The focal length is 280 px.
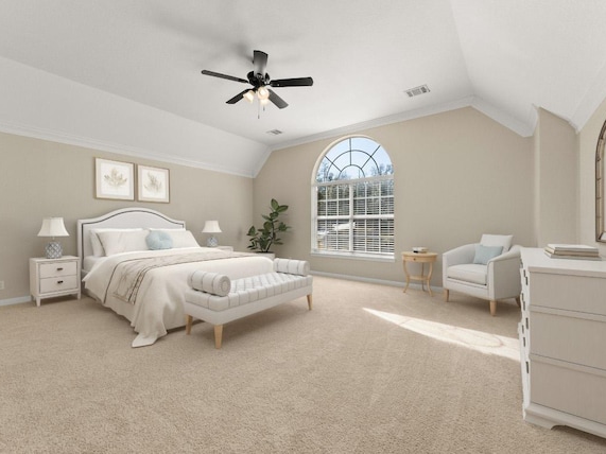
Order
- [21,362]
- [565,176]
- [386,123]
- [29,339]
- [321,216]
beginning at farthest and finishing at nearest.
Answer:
[321,216] → [386,123] → [565,176] → [29,339] → [21,362]

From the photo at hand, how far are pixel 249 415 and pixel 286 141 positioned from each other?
5814mm

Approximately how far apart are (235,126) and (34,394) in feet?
16.1

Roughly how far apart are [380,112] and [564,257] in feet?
12.3

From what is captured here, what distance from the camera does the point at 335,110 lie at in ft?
15.6

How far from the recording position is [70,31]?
268cm

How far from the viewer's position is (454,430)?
4.98 feet

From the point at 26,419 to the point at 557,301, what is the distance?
9.95 ft

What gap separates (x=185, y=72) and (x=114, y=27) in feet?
3.06

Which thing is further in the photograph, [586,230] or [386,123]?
[386,123]

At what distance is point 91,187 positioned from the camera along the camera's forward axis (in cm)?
458

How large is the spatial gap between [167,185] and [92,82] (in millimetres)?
2177

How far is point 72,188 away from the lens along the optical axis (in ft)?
14.3

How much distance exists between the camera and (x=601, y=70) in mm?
2114

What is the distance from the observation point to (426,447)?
4.58ft

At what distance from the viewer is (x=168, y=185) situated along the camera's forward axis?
556 cm

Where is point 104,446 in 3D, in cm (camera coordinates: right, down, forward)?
(-99, 109, 136)

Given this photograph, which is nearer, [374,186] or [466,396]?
[466,396]

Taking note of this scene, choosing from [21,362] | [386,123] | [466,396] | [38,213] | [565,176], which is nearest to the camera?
[466,396]

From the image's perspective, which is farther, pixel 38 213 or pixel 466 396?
pixel 38 213

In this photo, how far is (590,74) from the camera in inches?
88.4

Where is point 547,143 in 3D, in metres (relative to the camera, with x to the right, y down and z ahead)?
(2.82, -0.97, 3.29)

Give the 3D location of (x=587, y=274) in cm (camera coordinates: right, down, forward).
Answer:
(146, 24, 147)
